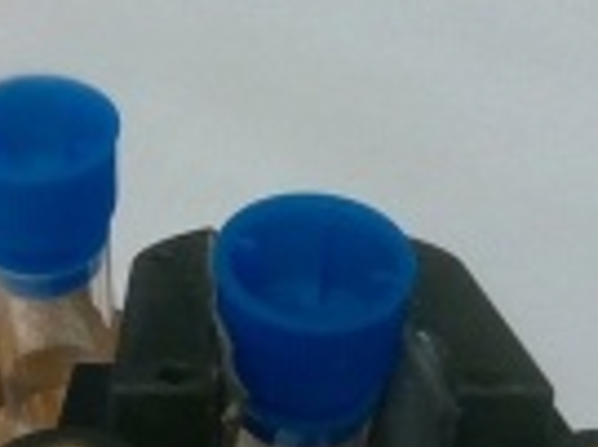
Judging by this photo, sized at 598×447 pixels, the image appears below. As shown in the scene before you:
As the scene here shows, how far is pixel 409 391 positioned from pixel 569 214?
20.2cm

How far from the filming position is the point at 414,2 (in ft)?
1.117

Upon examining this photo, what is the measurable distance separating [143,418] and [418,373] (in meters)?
0.022

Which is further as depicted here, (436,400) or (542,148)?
(542,148)

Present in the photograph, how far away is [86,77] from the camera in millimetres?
302

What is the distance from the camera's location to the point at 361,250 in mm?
83

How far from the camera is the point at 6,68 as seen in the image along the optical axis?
0.303m

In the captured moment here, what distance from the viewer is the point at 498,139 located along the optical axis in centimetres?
29.1

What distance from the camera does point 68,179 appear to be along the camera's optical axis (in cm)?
7.4

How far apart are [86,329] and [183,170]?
190 millimetres

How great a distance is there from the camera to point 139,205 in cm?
26.4

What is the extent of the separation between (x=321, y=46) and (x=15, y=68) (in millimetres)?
99

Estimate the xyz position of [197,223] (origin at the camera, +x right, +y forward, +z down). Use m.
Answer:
(-0.028, 0.260, 0.000)

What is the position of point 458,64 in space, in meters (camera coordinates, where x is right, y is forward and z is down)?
(0.050, 0.317, -0.050)

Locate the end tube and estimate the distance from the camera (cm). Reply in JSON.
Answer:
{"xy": [307, 400], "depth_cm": 7.9}

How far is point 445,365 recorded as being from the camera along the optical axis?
0.076 m
